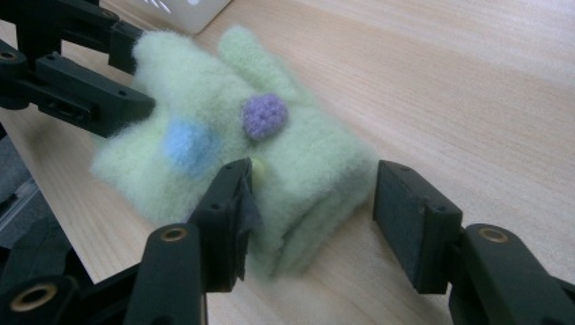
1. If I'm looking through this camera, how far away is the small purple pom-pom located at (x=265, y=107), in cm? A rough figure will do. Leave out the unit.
9
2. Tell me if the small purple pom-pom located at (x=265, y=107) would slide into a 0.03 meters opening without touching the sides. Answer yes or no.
yes
